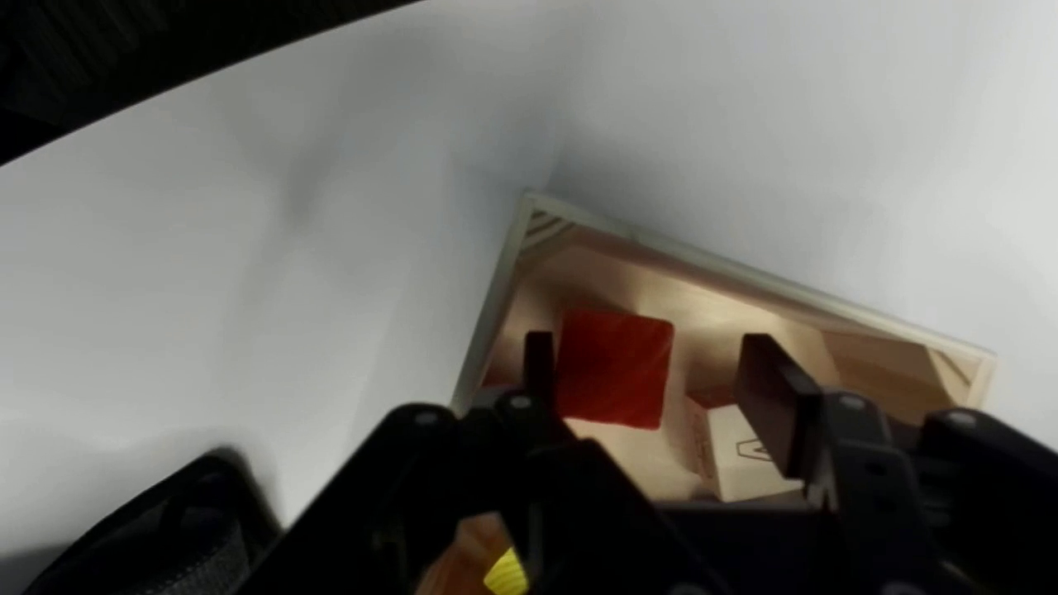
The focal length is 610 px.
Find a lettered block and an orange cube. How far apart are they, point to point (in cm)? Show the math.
Lettered block: at (744, 471), depth ≈ 19.0 cm
Orange cube: at (616, 369), depth ≈ 17.7 cm
Offset in the image plane ≈ 5.3 cm
Depth offset = 19.0 - 17.7 = 1.3 cm
Total distance = √(offset in the image plane² + depth offset²) = √(5.3² + 1.3²) = 5.5 cm
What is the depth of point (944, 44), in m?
0.220
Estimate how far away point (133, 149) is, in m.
0.222
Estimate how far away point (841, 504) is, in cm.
8.8
